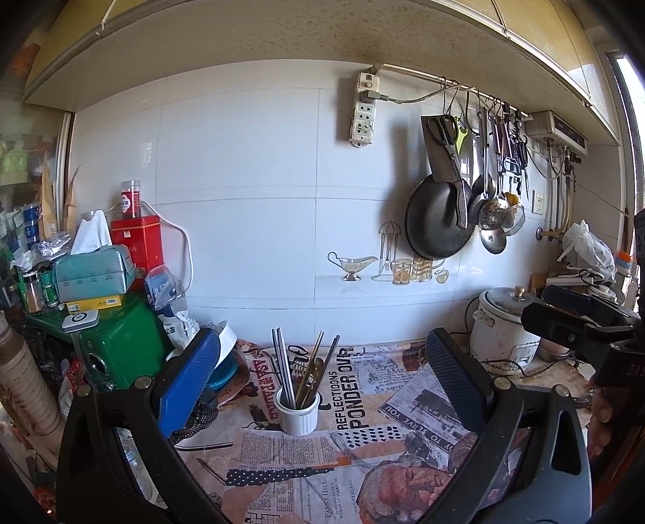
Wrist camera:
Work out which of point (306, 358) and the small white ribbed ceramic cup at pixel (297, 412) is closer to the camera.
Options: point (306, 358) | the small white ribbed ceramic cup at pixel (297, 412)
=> the small white ribbed ceramic cup at pixel (297, 412)
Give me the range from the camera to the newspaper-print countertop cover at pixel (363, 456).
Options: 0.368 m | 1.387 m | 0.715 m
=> 0.368 m
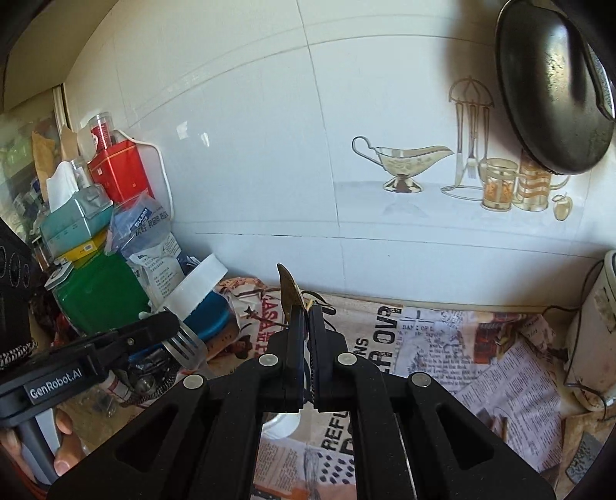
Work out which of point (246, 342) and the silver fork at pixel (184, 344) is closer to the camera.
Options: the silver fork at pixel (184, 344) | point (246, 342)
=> the silver fork at pixel (184, 344)
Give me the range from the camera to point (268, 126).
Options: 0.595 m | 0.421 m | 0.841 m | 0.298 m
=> 0.298 m
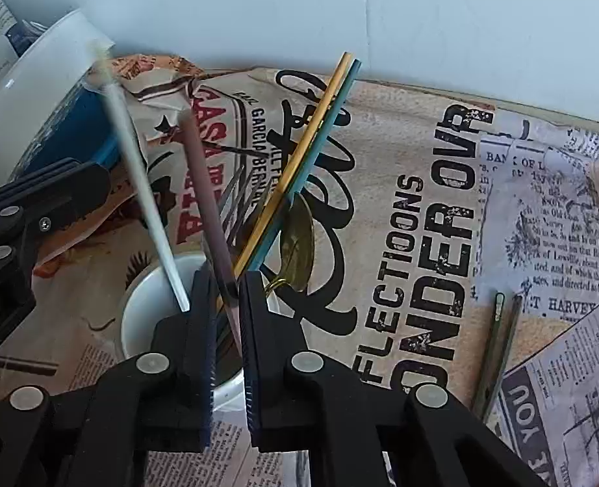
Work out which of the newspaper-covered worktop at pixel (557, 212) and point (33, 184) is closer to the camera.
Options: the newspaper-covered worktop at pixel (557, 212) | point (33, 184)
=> point (33, 184)
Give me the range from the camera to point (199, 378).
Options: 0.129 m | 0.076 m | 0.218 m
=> 0.076 m
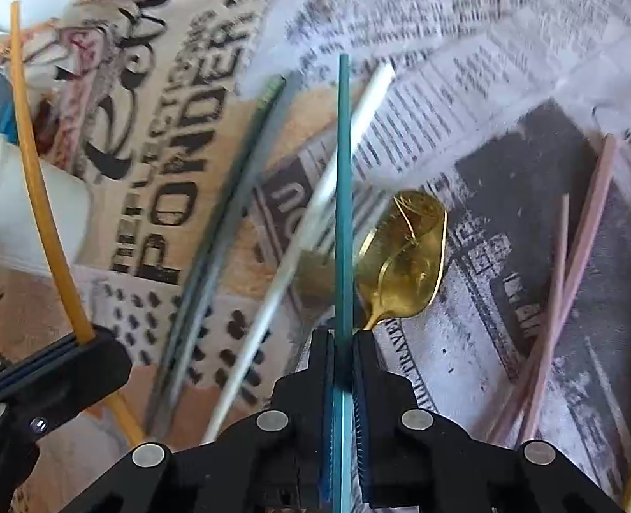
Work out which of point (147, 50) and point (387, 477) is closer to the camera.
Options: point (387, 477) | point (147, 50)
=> point (387, 477)
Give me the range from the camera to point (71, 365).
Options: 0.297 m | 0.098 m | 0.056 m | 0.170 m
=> 0.098 m
